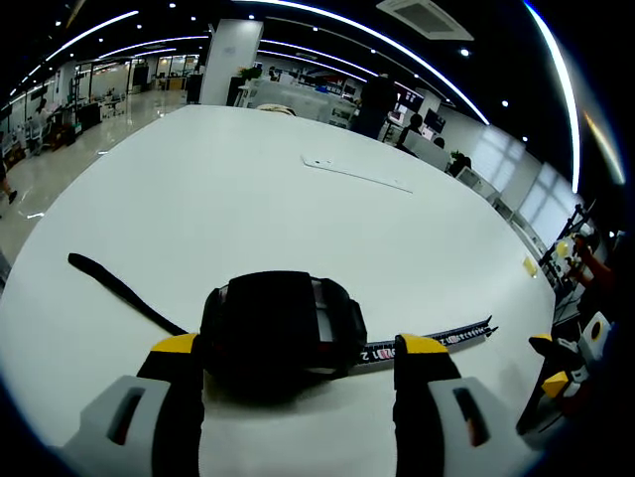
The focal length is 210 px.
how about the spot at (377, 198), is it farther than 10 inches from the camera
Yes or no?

Yes.

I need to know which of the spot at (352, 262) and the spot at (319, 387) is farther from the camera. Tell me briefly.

The spot at (352, 262).

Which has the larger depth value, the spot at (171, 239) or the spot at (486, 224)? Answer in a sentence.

The spot at (486, 224) is more distant.

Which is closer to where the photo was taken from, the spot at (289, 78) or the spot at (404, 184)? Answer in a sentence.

That's the spot at (404, 184).

